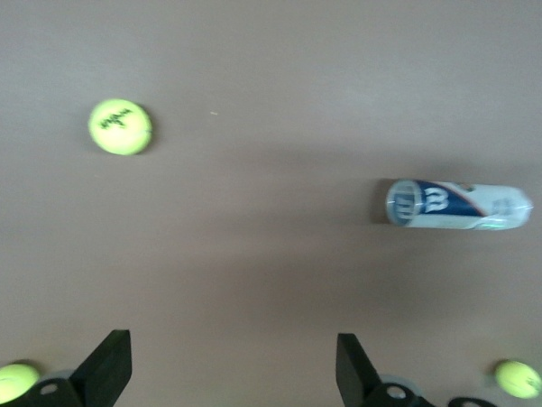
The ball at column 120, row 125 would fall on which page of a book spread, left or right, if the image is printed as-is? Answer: left
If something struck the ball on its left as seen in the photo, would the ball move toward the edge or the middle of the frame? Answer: the middle
